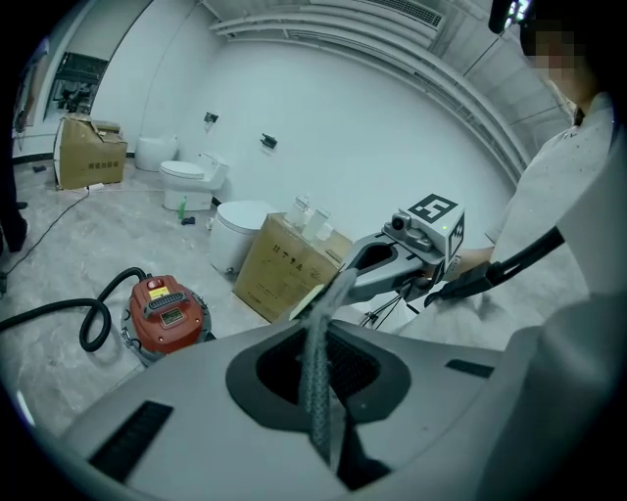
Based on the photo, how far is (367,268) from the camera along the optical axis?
17.1 cm

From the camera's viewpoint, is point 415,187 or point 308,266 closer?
point 308,266

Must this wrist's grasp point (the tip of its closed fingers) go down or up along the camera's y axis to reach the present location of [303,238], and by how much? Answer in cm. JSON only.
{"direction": "up", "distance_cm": 10.7}

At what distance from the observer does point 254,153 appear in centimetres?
150.1

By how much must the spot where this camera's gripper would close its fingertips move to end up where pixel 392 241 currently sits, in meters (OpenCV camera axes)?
(0.108, -0.064, 0.090)

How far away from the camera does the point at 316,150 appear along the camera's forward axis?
137.5cm

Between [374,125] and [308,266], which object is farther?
[374,125]

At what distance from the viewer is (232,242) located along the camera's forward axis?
2.954 ft

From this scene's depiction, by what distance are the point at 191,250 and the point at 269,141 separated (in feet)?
4.532

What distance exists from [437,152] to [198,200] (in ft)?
8.753

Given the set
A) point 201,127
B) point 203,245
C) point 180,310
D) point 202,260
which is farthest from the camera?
point 201,127

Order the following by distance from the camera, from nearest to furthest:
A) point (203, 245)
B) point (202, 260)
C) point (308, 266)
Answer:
point (308, 266) → point (202, 260) → point (203, 245)

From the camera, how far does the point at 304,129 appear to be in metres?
1.335

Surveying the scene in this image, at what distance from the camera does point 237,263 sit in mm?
1045

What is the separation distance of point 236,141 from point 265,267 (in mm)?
1737

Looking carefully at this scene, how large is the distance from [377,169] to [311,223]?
1.066 metres

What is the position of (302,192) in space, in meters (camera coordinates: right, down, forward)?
(-0.109, -0.601, 1.521)

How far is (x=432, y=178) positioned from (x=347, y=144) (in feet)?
3.124

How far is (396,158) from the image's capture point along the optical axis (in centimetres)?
123.7

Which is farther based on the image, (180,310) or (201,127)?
(201,127)

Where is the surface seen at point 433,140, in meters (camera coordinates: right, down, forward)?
(1.268, -1.136, 1.084)

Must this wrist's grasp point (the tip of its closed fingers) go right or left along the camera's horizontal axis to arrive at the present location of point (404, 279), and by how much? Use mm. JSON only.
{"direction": "right", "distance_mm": 102}

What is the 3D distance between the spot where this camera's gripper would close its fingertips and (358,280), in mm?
70

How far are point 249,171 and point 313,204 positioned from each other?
88.6 centimetres

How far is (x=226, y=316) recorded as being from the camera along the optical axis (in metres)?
0.812

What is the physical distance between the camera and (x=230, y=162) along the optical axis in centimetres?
158.4

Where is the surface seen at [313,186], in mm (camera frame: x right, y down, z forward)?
(6, -652, 1483)
